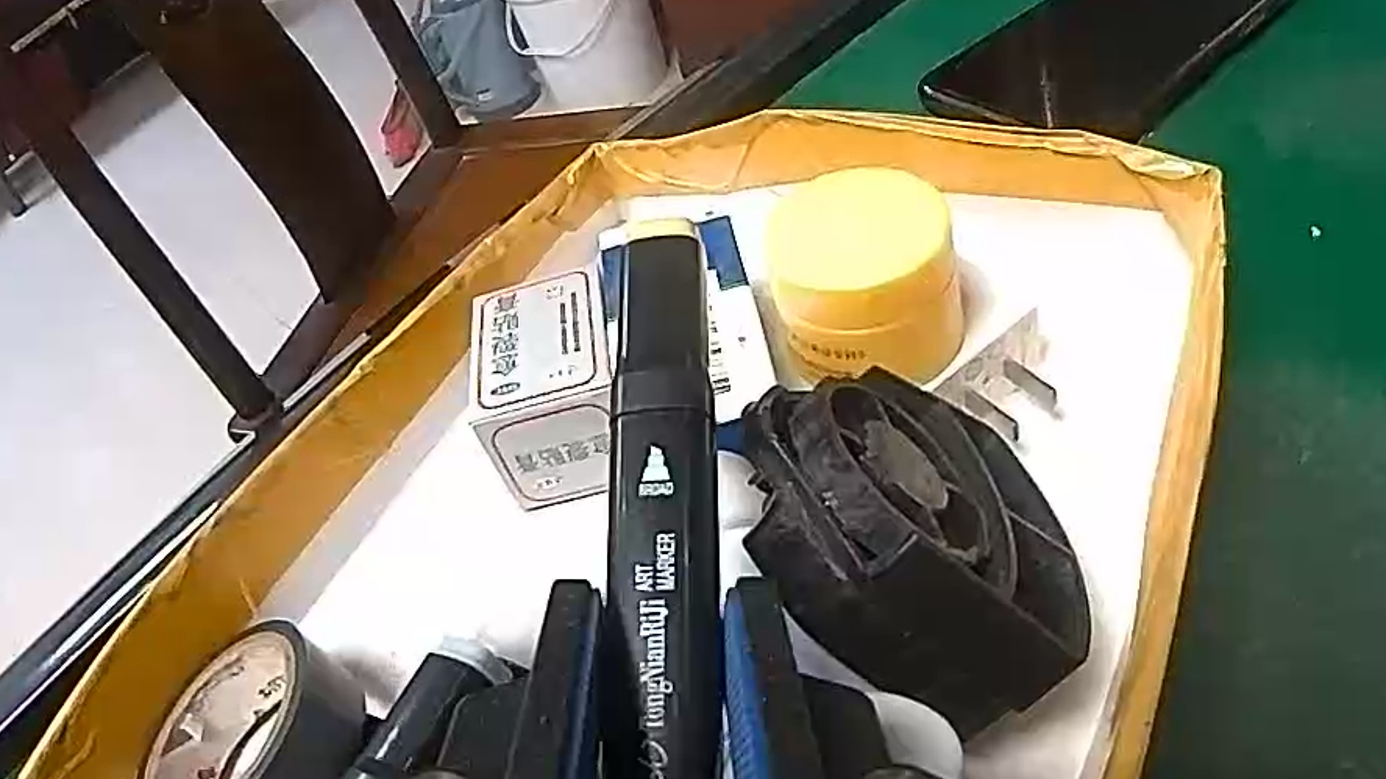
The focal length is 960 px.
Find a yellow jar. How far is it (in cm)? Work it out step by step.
Pixel: (863, 273)
Edge pixels: (769, 292), (956, 265)
Apparent span = √((956 - 769)² + (292 - 265)²) = 189 px
Real span ≈ 3.8 cm
Distance from the camera = focal length × real span / apparent span = 960 × 3.8 / 189 = 19.3 cm
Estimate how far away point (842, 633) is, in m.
0.137
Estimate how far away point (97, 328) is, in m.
2.068
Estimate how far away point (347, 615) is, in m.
0.218
